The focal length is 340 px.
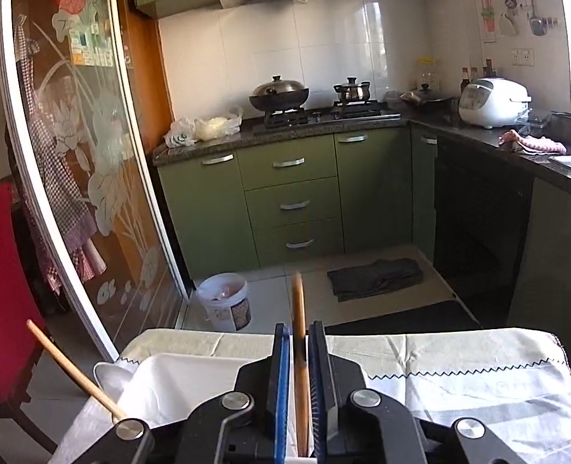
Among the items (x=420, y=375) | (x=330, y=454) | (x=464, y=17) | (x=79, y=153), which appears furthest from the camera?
(x=464, y=17)

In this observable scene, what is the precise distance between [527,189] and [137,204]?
145.8 centimetres

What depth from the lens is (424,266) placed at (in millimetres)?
1717

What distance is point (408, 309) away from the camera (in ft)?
4.760

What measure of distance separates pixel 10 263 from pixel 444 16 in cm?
251.9

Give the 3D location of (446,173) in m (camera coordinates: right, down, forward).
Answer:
(0.667, -0.253, 1.273)

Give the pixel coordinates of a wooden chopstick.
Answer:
[298, 301]

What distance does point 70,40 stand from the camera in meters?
0.834

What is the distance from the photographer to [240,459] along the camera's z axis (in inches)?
2.54

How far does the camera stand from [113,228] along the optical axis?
109.8 cm

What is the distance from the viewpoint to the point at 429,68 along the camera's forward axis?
1907mm

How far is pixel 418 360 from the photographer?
0.348m

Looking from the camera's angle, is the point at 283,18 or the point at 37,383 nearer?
the point at 37,383

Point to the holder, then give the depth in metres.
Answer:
[182,388], 0.200 metres

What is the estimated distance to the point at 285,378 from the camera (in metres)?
0.092

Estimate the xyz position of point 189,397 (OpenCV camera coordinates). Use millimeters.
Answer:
(-66, 110, 201)

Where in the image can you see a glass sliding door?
[78, 156]

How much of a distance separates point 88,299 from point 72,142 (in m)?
0.487

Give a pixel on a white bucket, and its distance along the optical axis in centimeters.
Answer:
[226, 301], 143.8 centimeters

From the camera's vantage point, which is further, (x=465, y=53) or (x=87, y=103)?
(x=465, y=53)

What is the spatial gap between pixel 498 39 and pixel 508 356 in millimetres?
1732
